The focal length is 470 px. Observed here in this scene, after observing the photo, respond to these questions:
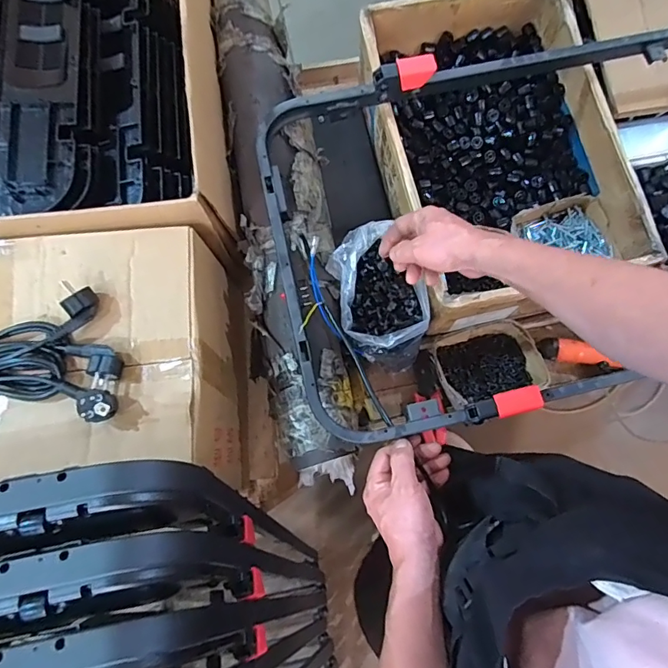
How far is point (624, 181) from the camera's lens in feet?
2.278

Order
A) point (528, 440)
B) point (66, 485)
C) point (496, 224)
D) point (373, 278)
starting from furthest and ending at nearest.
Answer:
1. point (528, 440)
2. point (496, 224)
3. point (373, 278)
4. point (66, 485)

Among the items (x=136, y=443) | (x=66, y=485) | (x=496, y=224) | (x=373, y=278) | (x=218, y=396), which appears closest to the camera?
(x=66, y=485)

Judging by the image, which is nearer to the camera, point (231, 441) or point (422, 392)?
point (231, 441)

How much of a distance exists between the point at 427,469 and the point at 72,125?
672mm

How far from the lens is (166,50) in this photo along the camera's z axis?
0.759 metres

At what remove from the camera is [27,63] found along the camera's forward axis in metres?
0.708

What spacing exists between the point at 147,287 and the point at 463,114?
24.53 inches

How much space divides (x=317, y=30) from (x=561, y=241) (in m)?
1.613

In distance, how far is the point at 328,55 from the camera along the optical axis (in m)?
1.956

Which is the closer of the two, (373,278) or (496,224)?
(373,278)

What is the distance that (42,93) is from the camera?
0.687 meters

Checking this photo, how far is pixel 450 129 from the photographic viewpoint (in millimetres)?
833

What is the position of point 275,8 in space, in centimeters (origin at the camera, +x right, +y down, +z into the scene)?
(-23.1, -131.8, 191.1)

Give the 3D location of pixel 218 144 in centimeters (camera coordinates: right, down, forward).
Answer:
(-16.5, -27.4, 69.2)

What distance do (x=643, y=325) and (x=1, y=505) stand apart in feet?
1.928

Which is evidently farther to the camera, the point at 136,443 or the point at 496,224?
the point at 496,224

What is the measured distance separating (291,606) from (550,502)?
1.939 ft

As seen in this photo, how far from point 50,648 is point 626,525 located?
480 millimetres

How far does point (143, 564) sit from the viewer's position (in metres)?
0.454

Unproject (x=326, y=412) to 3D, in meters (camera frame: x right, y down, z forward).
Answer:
(-0.008, 0.098, 0.590)

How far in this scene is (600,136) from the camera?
72.9 centimetres

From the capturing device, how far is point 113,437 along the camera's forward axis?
556 mm
